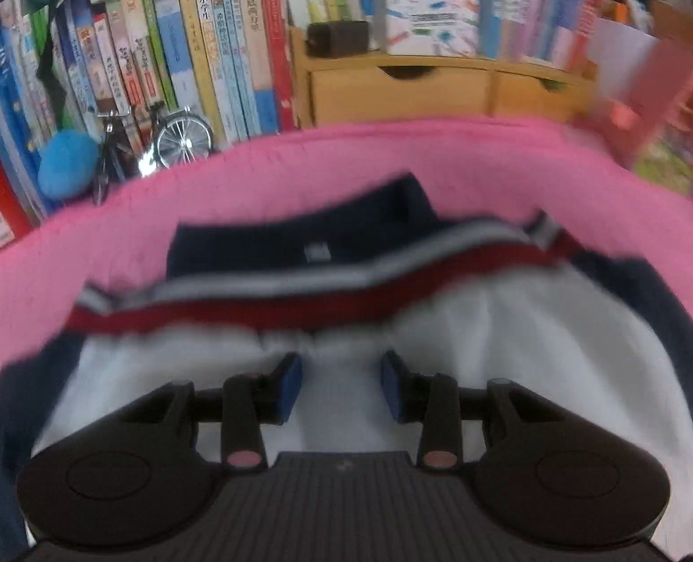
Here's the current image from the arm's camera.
* **point <387, 10> camera range:** 0.270 meters
* **extra camera distance point <104, 108> compared to point <203, 383>:** 0.128 meters
* **Distance (point <387, 10>, point <442, 298>):** 0.324 meters
* **point <114, 423> camera depth:** 0.062 meters
* **point <242, 389> distance to camera:** 0.090 meters
* **depth order point <442, 298> vs point <344, 150> - farther:** Point <344, 150>
* **distance between point <344, 150> and point <104, 108>:** 0.276 meters
